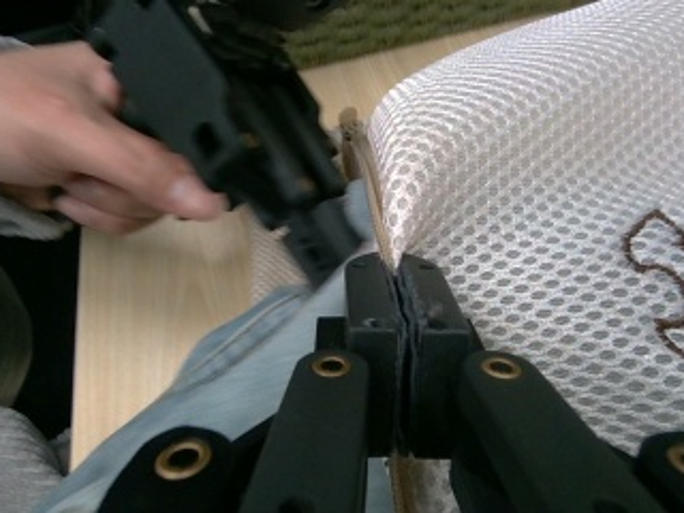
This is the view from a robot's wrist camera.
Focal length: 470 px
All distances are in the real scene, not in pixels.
The straight-line distance between the point at (150, 319) and the point at (469, 236) is 18.8 centimeters.
Of the point at (50, 75) and the point at (150, 319), the camera is farther from the point at (150, 319).
A string stretched from the point at (471, 37) to the point at (195, 244) would measure 23.7 centimeters.
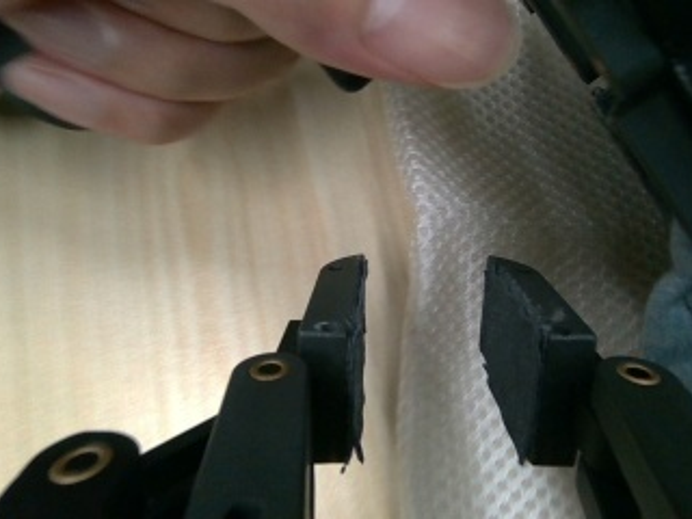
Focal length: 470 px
The straight-line distance between the point at (1, 364) and the point at (375, 364) is 10.5 centimeters.
Of the point at (87, 180) and the point at (647, 453), the camera is farther from the point at (87, 180).
A string stretched from the point at (9, 189) to the point at (230, 46) would measure 10.9 centimeters.
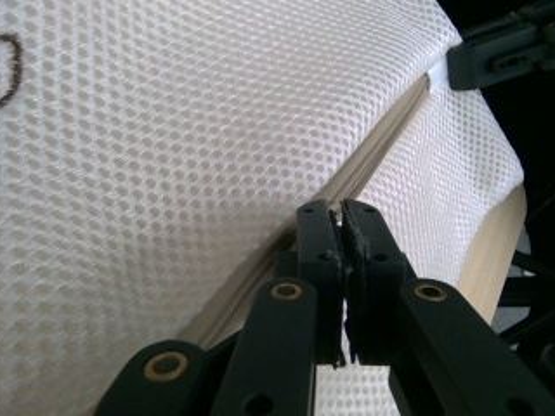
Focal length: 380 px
The straight-line distance between the point at (162, 264) and the point at (458, 314) is 6.8 centimeters.
Of the point at (162, 264) and the point at (458, 314), the camera is farther from the point at (162, 264).
A string stretched from the point at (245, 169) to the point at (202, 227) would measure 2.2 centimeters.
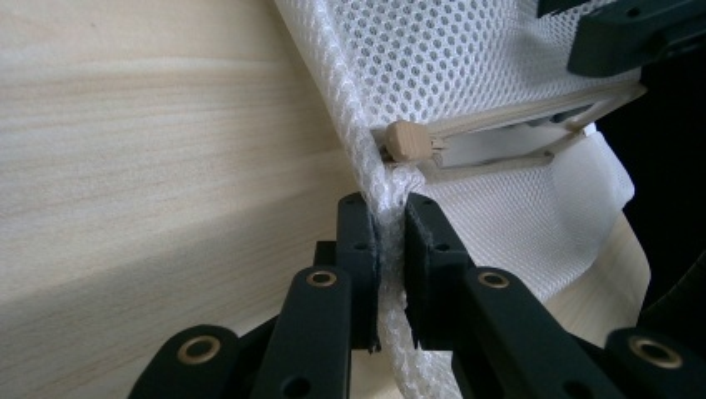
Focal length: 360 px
The straight-line distance between the point at (268, 180) and the point at (245, 323) is 4.8 centimeters.
Of the point at (115, 98) and the point at (34, 278), the camera is farther from the point at (115, 98).
A string stretched from the point at (34, 278) to the point at (660, 286) would measure 45.0 centimeters.
